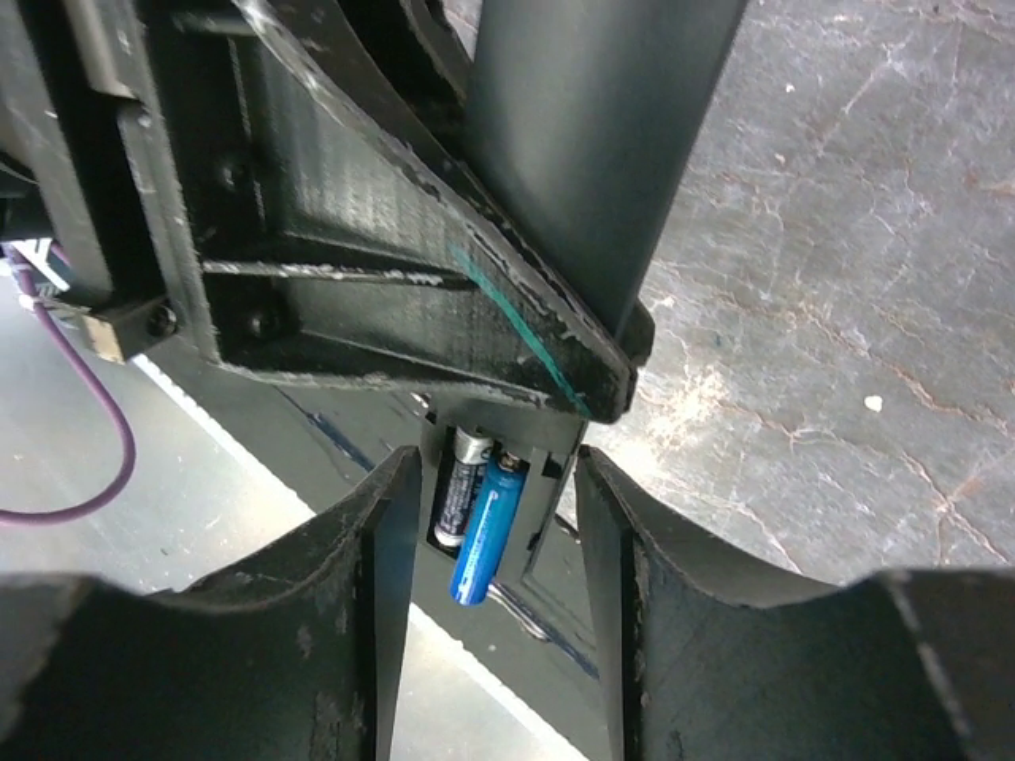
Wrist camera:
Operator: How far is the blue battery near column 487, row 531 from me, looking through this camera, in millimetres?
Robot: 151 mm
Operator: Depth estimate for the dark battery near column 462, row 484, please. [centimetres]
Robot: 15.1 cm
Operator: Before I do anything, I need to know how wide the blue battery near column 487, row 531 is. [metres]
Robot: 0.011 m
